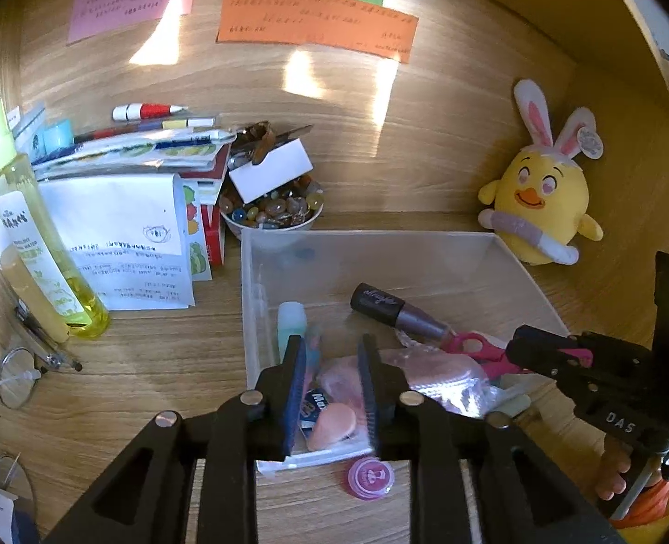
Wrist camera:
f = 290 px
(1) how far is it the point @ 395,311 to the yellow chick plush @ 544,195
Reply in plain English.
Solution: 0.277 m
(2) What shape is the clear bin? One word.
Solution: Rectangular
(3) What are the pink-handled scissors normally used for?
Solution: Cutting things
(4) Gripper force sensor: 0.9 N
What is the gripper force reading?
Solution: The gripper force sensor reads 0.9 N.
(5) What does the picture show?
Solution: A black gripper reaches toward a clear bin of small items on a wooden surface, with a plush toy, papers and a bottle around it.
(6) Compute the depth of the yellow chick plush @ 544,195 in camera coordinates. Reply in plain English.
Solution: Somewhere near 0.300 m.
